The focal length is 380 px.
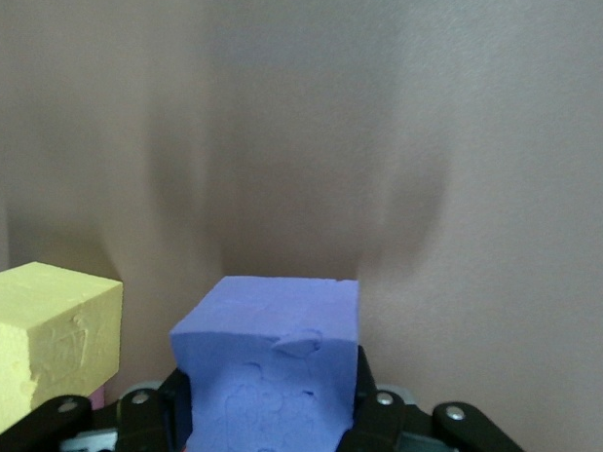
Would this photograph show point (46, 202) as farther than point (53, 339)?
Yes

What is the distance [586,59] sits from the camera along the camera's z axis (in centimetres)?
15.6

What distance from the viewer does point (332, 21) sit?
17.0 cm

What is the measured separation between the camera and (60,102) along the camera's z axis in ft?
0.66

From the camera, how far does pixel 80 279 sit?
0.21 m

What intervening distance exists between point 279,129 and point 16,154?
0.15 metres

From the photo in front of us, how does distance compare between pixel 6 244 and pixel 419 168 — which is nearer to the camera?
pixel 419 168

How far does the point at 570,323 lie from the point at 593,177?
0.07 m

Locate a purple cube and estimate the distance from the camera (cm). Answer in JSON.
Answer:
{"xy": [270, 374], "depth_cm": 11.7}

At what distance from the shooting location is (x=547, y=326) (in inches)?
6.99

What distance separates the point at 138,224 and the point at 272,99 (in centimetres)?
9.9

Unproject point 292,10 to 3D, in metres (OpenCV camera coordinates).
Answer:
(-0.004, -0.098, 0.172)

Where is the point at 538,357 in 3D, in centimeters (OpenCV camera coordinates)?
(11.5, 6.4, 18.1)

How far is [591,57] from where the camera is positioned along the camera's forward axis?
0.512ft

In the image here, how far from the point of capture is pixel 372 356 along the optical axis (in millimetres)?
195

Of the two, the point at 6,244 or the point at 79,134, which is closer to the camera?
the point at 79,134

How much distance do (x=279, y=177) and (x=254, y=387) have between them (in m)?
0.10

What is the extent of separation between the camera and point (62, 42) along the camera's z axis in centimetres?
19.4
